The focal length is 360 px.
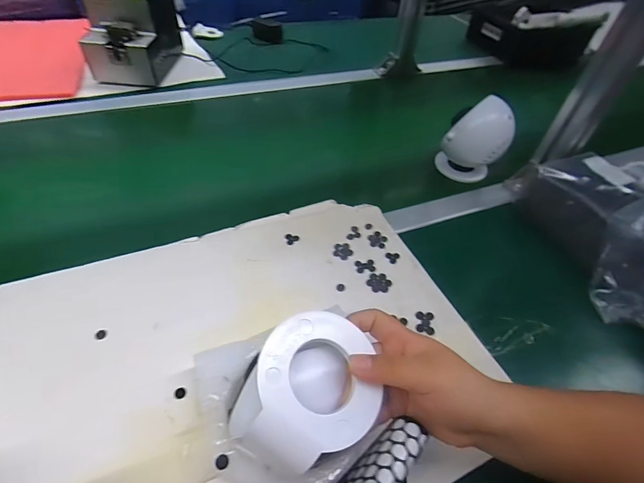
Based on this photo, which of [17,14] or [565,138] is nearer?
[565,138]

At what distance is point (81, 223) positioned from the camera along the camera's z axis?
1.104 metres

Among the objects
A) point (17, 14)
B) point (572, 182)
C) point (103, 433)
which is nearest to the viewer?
point (103, 433)

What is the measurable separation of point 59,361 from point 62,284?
0.089 meters

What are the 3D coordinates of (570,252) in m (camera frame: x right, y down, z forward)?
(0.329, 0.015, 0.482)

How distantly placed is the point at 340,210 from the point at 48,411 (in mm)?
382

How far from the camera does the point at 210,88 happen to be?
772mm

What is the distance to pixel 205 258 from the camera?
17.41 inches

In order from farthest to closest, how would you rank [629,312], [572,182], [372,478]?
[572,182]
[629,312]
[372,478]

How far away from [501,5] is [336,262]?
64.72 inches

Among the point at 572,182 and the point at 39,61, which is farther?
the point at 39,61

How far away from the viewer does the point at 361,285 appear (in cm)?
43.6

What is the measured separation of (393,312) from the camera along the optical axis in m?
0.414

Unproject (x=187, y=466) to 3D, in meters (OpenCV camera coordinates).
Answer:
(-0.108, 0.180, 0.292)

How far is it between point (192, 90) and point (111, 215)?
1.910 feet

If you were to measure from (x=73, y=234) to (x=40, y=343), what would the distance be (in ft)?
2.929

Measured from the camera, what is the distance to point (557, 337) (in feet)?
1.308

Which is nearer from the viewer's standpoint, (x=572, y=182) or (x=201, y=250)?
(x=201, y=250)

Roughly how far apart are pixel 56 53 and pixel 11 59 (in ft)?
0.335

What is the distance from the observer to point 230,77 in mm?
781

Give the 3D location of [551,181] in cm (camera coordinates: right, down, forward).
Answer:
(32.1, -8.4, 50.8)

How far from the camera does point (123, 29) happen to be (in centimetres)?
67.2

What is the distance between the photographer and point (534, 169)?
531 mm
